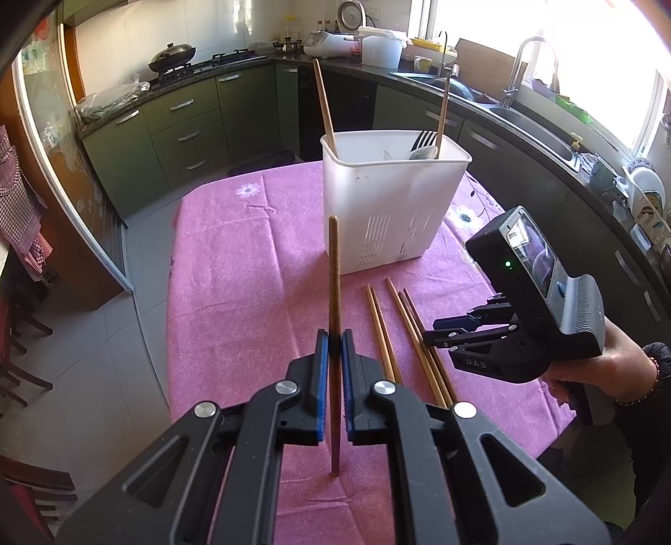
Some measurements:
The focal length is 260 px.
Please compute the straight-line distance between pixel (500, 399) and pixel (389, 123). Use cm. Answer in JSON.
Answer: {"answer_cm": 102.1}
Please compute the straight-line distance between pixel (227, 276) and pixel (262, 97). Use cm. Answer in JSON.
Answer: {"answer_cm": 159.7}
Please compute the straight-line distance between pixel (276, 214) and pixel (183, 354). Use cm. Answer in JSON.
Answer: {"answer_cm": 23.8}
What's the camera depth reading for pixel (500, 399)? Use cm. Answer in JSON.
Answer: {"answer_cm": 22.4}
